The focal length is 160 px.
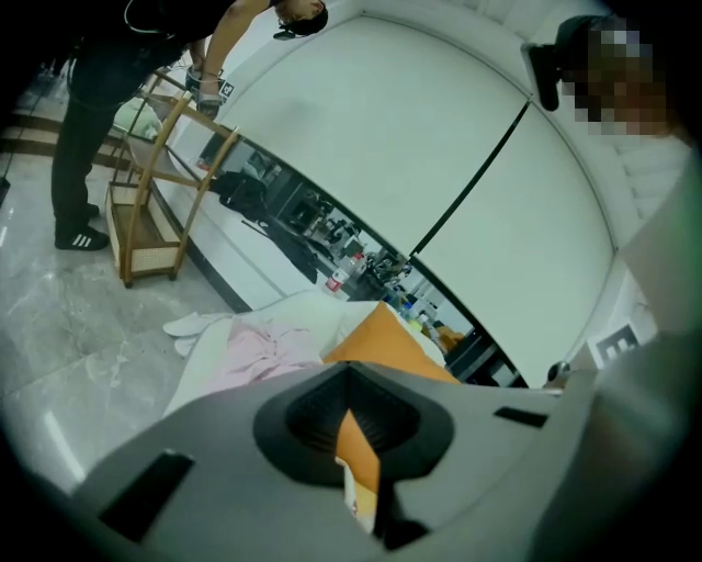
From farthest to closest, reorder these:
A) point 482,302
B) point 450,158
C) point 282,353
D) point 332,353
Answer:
point 482,302, point 450,158, point 332,353, point 282,353

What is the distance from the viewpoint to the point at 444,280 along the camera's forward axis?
75.6 cm

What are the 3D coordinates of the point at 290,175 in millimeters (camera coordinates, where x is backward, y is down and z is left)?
(-806, -595, 339)

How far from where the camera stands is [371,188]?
2.386 ft

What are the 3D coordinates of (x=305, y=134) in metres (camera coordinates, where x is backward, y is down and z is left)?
(-0.711, -0.800, 0.245)

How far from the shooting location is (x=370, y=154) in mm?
697

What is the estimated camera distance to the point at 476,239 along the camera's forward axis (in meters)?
0.705

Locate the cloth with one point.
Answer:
[258, 352]

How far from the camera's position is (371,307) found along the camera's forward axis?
520mm

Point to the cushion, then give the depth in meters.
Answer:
[383,335], 0.399 meters

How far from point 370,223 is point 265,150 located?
75.7 cm

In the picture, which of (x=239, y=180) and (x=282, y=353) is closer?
(x=282, y=353)

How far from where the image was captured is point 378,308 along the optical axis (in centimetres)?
45.4

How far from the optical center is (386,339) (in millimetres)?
392

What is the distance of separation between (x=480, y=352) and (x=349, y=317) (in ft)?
3.171

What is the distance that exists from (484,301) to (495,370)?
1.039m

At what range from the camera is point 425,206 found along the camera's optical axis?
0.713 metres

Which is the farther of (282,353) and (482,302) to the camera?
(482,302)

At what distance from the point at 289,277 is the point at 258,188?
60.4 centimetres
